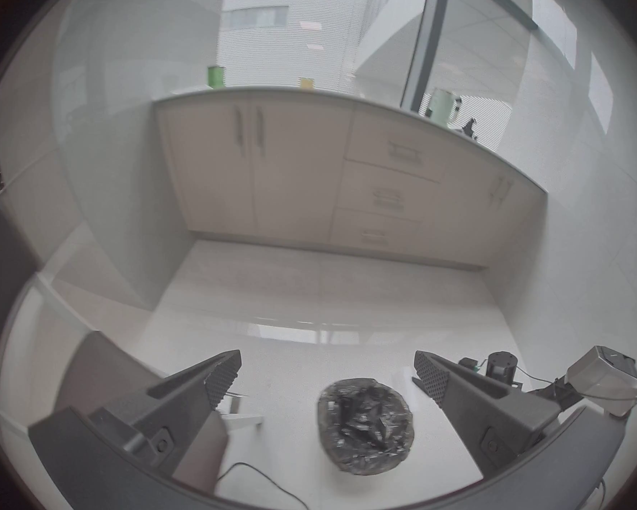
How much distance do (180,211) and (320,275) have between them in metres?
0.821

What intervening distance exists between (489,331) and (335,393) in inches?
42.78

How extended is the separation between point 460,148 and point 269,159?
2.608 ft

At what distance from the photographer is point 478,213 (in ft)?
2.618

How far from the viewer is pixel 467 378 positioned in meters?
0.053

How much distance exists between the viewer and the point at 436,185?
2.398 feet

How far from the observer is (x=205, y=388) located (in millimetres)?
59

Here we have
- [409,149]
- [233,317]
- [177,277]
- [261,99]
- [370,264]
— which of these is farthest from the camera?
[370,264]

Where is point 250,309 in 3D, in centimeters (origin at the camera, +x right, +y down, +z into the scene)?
(-30.3, 23.9, 78.7)

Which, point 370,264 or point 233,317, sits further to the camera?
point 370,264

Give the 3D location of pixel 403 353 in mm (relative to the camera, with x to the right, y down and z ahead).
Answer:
(370, 428, 709)

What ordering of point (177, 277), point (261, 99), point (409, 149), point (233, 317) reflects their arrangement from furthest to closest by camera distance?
point (177, 277) > point (233, 317) > point (409, 149) > point (261, 99)

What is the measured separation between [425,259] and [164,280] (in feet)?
4.917

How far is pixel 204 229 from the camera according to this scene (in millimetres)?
931

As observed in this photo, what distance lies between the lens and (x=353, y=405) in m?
0.379

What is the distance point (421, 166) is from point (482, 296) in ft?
3.356

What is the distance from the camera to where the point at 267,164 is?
2.320 ft

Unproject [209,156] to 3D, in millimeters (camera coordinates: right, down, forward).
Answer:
(-458, -415, 667)

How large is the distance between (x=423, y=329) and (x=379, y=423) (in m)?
0.573

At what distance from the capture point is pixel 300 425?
0.479 metres

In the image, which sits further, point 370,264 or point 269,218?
point 370,264

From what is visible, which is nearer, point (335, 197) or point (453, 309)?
point (335, 197)

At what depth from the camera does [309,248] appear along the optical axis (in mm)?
1108
